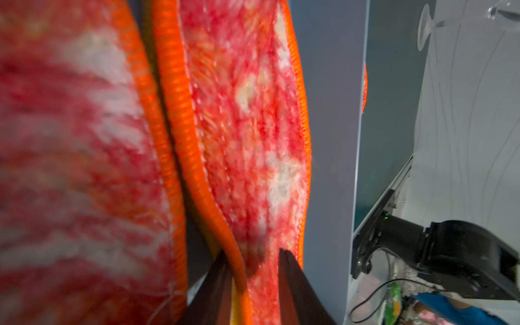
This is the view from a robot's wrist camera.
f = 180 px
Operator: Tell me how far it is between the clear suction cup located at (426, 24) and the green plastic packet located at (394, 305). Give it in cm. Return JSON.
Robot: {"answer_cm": 78.7}
